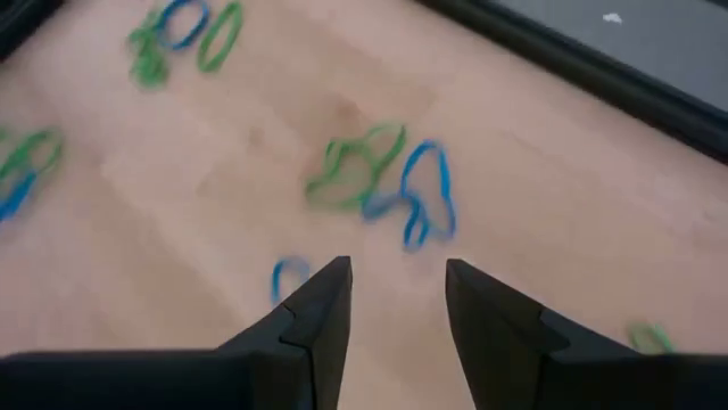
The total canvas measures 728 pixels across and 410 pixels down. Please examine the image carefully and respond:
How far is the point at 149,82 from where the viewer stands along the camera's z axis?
0.356m

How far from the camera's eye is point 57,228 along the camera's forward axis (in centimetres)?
32.5

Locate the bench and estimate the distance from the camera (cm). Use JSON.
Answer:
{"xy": [228, 195], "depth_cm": 30.3}

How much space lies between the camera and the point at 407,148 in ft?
0.935

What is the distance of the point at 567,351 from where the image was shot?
57 millimetres

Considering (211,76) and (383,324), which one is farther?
(211,76)

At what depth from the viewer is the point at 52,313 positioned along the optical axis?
0.990ft

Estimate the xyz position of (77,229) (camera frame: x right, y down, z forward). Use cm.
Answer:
(-25.3, 1.9, 32.1)

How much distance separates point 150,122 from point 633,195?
1.307 ft

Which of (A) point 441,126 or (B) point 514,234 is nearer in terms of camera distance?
(B) point 514,234

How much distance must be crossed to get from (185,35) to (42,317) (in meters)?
0.283

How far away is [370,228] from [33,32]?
0.452 metres

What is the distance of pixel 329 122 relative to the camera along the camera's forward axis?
30.5cm

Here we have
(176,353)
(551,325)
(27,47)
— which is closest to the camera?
(176,353)

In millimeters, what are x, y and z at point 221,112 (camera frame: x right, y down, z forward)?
(-128, -85, 329)

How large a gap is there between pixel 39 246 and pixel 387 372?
0.323m

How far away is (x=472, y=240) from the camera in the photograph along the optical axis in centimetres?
25.6

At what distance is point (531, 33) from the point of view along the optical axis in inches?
11.03
